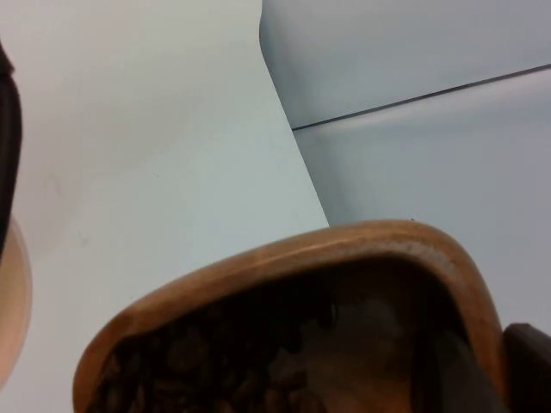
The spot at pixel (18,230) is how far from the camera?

About 13.5 in

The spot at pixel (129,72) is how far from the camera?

About 15.8 in

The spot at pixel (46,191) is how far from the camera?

About 14.0 in

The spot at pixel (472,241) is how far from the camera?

About 18.4 in

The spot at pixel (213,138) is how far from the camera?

About 17.6 in

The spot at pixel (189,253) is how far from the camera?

About 16.9 in

